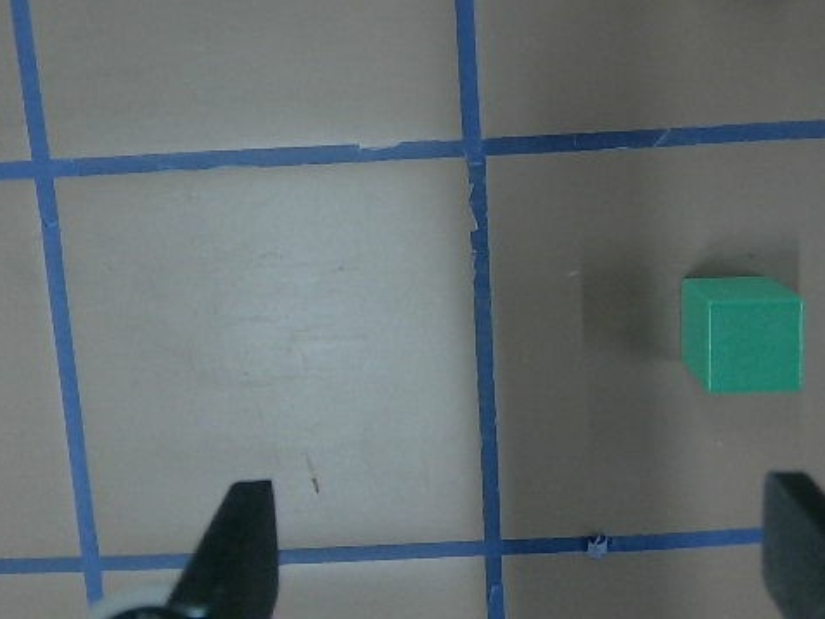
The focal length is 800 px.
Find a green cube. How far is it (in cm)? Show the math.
Position in the image: (741, 320)
Endpoints: (682, 334), (803, 334)
Size in the image = 803 − 682 = 121 px
Physical size ≈ 6.2 cm
Distance = focal length × physical size ÷ size in the image = 800 × 6.2 ÷ 121 = 41.0 cm
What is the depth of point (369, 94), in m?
0.438
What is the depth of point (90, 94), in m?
0.440
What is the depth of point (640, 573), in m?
0.479
